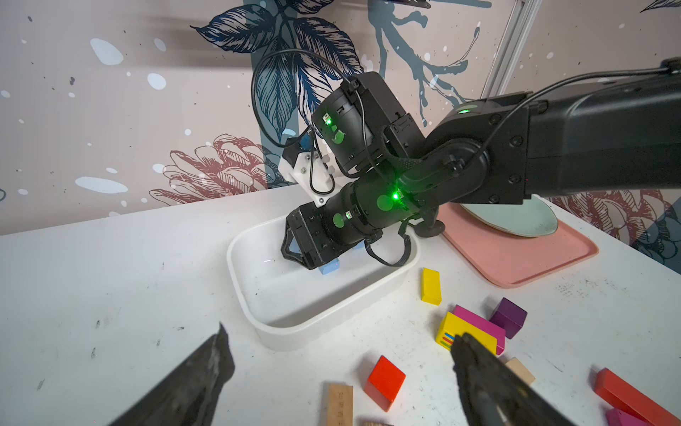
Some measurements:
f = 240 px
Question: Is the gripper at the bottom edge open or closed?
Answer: Open

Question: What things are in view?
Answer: Robot arm, white bin, colored blocks, pink tray, pale green plate

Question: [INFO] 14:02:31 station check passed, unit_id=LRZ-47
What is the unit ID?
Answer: LRZ-47

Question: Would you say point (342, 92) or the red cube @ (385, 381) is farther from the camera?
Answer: The red cube @ (385, 381).

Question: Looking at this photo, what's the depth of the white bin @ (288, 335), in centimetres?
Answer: About 23.7 cm.

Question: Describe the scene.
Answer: A black robot arm with green lights reaches over a white bin on a white table, with blue blocks at its gripper. Colored blocks are scattered nearby, and a pale green plate rests on a pink tray. The wall behind has a plant-patterned mural.

